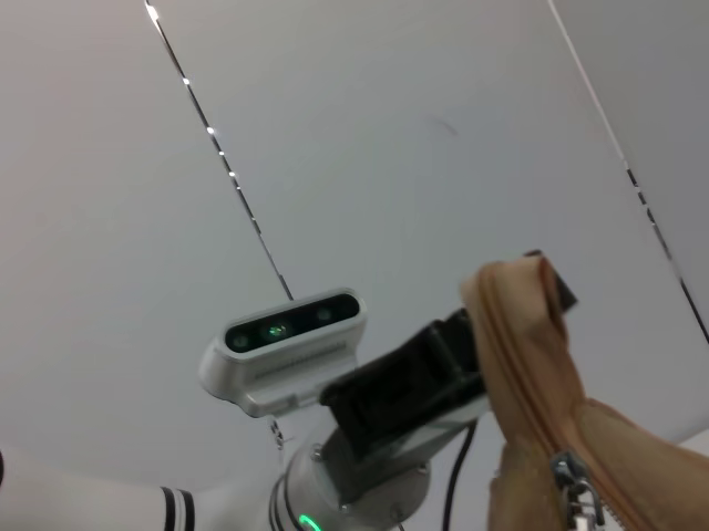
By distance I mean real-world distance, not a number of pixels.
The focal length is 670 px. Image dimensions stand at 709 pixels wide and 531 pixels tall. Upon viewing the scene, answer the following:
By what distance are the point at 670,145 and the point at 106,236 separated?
597mm

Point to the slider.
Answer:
(573,487)

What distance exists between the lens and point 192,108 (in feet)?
2.378

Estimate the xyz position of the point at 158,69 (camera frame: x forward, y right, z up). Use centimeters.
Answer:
(72.3, -21.7, 21.2)

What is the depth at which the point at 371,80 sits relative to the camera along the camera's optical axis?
747mm

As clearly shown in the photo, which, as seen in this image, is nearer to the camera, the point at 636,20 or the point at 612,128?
the point at 636,20

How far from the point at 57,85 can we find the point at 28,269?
195mm

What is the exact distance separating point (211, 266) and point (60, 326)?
16.5 centimetres

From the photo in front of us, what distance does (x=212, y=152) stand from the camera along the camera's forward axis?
0.726 meters

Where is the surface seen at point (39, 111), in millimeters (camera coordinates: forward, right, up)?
(709, -338, 164)

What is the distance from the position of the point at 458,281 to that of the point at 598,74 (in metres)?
0.280

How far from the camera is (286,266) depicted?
0.730m

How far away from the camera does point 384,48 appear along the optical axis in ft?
2.460

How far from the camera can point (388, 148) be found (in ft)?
2.449

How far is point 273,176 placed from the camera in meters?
0.732

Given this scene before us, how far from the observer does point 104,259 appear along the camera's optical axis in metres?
0.710
